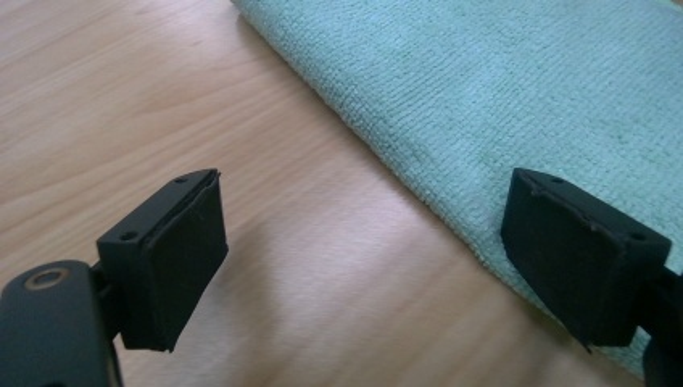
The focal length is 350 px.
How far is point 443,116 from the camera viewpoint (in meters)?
0.108

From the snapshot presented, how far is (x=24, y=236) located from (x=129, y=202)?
0.116 ft

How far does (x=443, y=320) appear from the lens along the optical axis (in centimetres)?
9.6

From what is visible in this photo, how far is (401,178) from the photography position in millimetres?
107

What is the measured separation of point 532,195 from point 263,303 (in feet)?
0.251

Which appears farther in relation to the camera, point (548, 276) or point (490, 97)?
point (490, 97)

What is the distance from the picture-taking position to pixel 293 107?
5.11 inches

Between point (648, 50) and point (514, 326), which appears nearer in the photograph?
point (514, 326)

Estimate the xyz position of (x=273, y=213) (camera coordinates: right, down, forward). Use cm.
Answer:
(-2.2, 0.6, 11.2)

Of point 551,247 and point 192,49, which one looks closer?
point 551,247

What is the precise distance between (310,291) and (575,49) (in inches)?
4.85

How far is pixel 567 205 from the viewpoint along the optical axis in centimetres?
7.2

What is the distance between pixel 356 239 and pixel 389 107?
4.2cm

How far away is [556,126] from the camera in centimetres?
10.7

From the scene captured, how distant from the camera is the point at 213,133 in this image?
12.7 centimetres

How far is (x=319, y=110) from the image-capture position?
12.8 cm

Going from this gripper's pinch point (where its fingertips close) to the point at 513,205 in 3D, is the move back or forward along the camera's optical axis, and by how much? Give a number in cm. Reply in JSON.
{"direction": "back", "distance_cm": 2.4}

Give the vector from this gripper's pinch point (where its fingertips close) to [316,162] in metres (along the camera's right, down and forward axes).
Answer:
(-0.018, -0.013, 0.008)

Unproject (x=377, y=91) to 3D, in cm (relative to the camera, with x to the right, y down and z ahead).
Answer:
(1.1, -3.2, 11.0)

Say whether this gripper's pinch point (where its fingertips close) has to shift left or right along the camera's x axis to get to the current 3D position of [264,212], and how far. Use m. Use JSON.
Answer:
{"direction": "left", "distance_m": 0.035}

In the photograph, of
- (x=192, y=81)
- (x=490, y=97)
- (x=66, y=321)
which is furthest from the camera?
(x=192, y=81)

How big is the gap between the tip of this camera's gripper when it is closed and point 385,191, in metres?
0.005

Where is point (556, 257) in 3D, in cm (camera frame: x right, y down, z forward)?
(4.6, 1.4, 7.5)

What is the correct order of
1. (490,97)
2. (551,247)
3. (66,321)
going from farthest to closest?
(490,97) > (551,247) > (66,321)

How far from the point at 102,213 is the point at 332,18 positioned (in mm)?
105

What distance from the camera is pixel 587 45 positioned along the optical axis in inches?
4.84

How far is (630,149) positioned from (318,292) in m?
0.101
